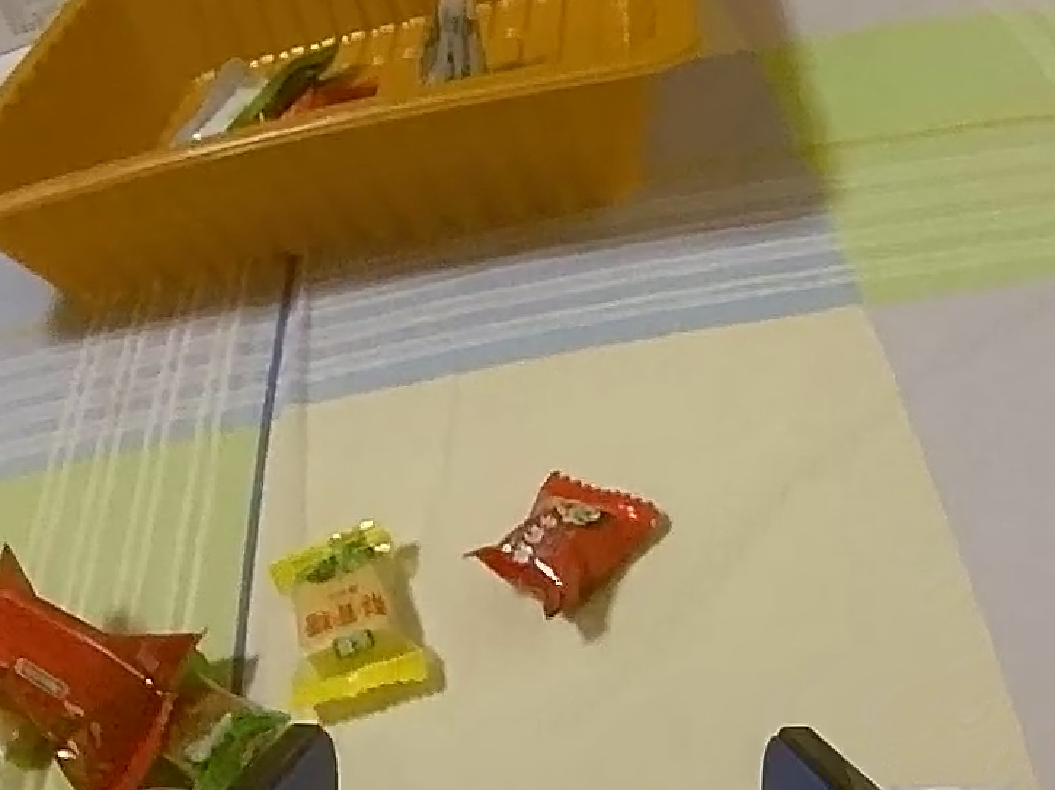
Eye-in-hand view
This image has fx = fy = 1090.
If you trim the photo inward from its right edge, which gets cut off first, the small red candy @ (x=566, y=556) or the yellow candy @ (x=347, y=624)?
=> the small red candy
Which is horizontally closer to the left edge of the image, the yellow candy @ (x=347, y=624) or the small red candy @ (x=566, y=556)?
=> the yellow candy
